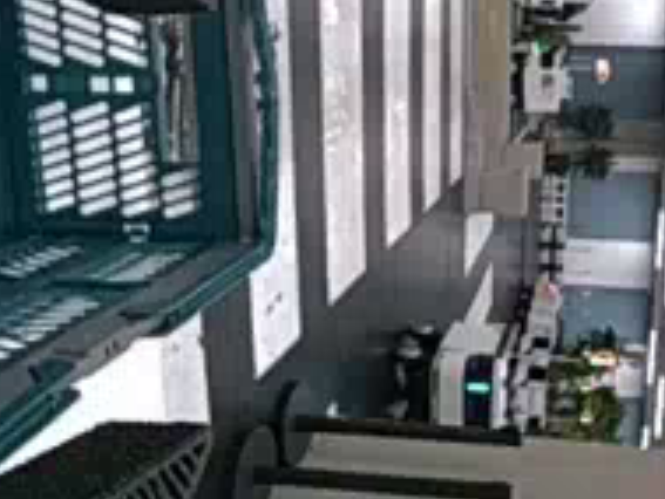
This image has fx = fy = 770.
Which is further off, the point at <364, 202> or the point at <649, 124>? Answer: the point at <649, 124>
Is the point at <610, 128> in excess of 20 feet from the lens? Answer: yes
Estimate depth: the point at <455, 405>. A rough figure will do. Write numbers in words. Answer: fourteen feet
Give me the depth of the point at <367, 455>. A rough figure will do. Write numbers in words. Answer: ten feet
